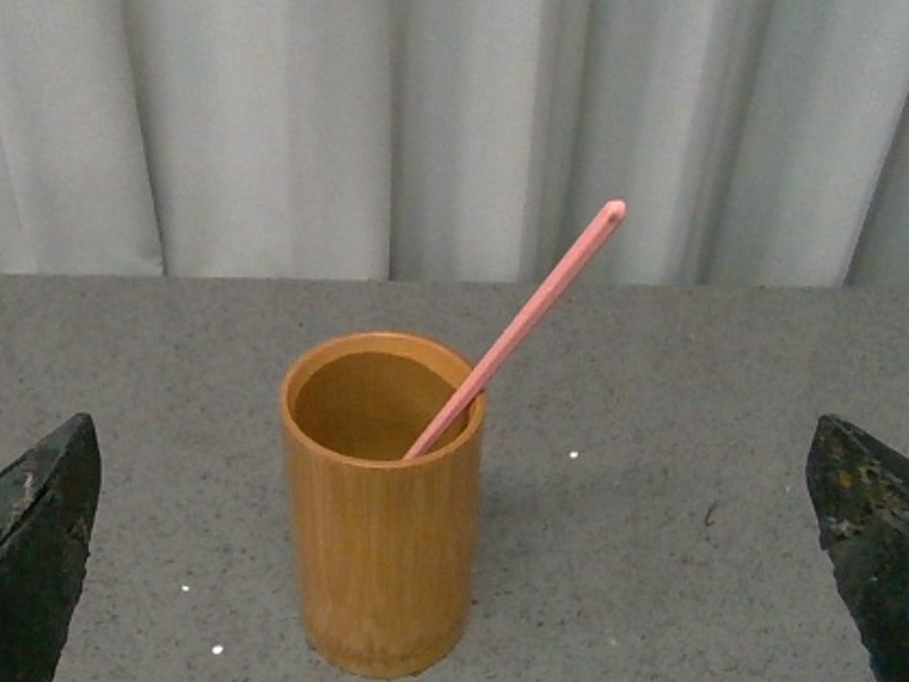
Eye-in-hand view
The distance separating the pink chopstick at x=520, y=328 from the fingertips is 228 mm.
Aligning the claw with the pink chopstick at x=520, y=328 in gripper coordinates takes 49 mm to the right and 119 mm down.
